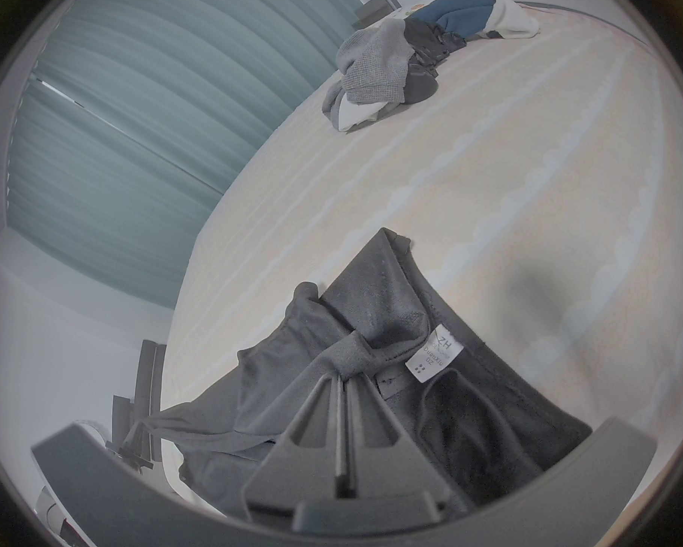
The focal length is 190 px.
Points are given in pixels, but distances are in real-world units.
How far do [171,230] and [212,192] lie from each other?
0.52m

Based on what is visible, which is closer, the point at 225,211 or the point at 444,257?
the point at 444,257

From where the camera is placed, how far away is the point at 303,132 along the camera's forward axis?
0.46 meters

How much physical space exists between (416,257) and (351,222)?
82 millimetres

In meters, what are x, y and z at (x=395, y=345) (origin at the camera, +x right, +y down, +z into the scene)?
(0.033, 0.043, 0.111)

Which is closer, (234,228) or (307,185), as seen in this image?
(307,185)

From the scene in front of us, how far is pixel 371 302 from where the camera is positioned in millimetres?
133

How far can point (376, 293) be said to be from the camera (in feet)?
0.43

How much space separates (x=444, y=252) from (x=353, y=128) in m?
0.28

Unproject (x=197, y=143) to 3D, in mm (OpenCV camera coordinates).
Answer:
(-956, -864, 952)

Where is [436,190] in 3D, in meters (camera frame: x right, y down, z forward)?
(0.079, -0.069, 0.144)

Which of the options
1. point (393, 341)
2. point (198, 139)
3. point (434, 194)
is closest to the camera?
point (393, 341)

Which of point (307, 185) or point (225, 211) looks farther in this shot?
point (225, 211)

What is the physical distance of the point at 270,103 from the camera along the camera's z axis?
0.96m

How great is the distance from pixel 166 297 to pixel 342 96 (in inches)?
97.99

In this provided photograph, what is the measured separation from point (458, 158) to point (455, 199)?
1.87 inches

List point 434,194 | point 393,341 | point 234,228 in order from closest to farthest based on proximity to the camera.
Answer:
point 393,341 → point 434,194 → point 234,228

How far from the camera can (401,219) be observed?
0.510ft

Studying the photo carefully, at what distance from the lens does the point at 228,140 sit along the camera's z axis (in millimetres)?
1029

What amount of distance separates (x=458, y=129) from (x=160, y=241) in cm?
205.0

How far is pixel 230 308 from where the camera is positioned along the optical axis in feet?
1.00

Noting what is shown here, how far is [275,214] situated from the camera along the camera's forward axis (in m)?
0.33

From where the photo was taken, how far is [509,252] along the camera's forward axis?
9.6 centimetres
